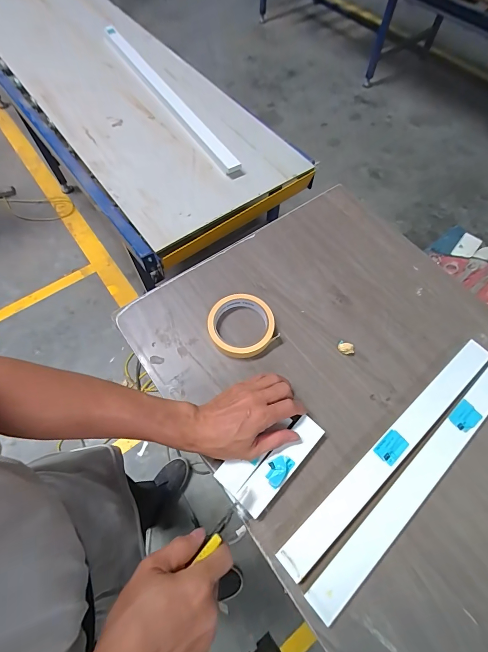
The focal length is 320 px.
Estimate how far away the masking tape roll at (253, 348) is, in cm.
47.9
